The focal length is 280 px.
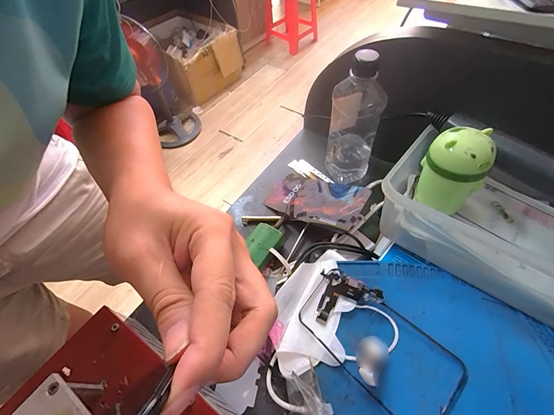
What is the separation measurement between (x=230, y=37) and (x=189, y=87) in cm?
45.5

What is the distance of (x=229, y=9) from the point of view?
1.903m

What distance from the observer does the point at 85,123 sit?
334 mm

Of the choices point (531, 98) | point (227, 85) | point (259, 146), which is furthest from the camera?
point (227, 85)

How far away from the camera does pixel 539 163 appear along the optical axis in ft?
0.821

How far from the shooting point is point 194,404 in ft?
0.759

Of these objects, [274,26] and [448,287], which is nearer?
[448,287]

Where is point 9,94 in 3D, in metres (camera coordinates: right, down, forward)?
(-0.198, -0.084, 0.210)

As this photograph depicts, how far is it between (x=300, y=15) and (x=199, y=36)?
90.8 cm

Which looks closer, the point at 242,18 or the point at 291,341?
the point at 291,341

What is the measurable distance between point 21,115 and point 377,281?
1.162 feet

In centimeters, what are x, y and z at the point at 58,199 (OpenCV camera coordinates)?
(-34.7, -1.4, 45.1)

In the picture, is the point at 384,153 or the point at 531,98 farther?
the point at 384,153

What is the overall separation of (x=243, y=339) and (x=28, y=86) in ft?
0.808

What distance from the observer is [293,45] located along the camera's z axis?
224.2 centimetres

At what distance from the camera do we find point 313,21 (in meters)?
2.304

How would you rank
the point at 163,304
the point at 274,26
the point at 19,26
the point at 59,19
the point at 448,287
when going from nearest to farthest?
the point at 163,304 < the point at 19,26 < the point at 59,19 < the point at 448,287 < the point at 274,26

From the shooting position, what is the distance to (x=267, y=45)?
2361 millimetres

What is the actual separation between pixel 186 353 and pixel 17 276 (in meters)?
0.473

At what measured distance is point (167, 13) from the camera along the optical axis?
2.024 metres

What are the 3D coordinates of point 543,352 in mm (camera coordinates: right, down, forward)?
(220, 120, 223)

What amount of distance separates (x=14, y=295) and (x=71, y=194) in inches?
7.07

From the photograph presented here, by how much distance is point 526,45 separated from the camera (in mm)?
289
